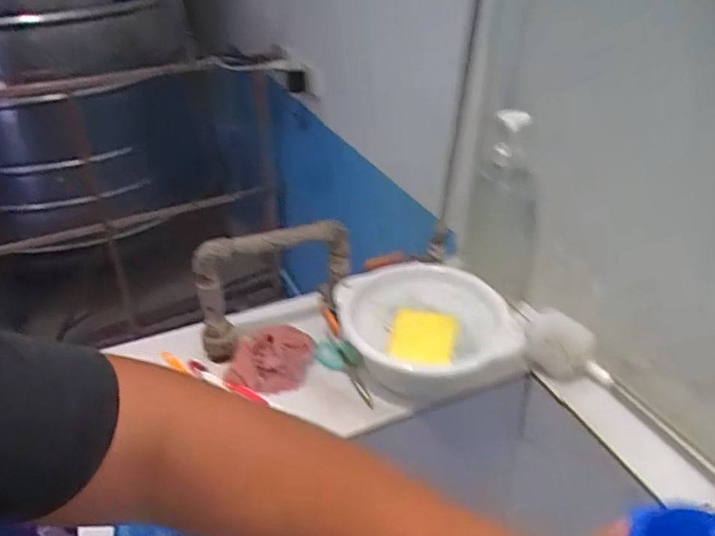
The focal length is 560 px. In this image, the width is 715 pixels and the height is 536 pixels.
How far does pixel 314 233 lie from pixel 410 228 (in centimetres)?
75.6

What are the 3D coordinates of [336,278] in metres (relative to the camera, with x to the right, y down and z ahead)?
(-0.027, 0.013, 0.748)

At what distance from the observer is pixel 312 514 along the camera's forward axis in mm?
323

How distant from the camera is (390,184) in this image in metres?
1.366

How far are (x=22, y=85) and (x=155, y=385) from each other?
162.6cm

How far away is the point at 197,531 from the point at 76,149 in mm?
1597

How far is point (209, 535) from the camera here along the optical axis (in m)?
0.334

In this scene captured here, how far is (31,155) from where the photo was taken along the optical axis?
1.706m

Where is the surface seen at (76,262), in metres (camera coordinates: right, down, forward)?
(-0.915, -0.018, 1.837)

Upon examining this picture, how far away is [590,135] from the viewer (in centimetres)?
67.6

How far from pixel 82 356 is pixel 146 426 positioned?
0.171 feet

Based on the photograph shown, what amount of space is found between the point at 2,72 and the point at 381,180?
1.120m

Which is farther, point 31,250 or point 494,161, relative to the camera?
point 31,250

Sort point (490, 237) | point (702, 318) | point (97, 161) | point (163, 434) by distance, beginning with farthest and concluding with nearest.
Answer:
point (97, 161)
point (490, 237)
point (702, 318)
point (163, 434)

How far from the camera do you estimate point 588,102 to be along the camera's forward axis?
634mm

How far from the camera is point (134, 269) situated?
6.302 feet

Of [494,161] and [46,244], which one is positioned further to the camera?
[46,244]

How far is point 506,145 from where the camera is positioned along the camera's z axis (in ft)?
2.274

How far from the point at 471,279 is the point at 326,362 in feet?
0.716

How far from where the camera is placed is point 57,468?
280mm

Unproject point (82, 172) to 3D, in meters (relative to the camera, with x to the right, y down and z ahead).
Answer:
(-0.805, -0.280, 1.651)

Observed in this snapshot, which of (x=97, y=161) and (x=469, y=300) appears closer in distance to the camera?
(x=469, y=300)

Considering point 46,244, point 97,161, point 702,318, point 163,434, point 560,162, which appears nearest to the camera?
point 163,434
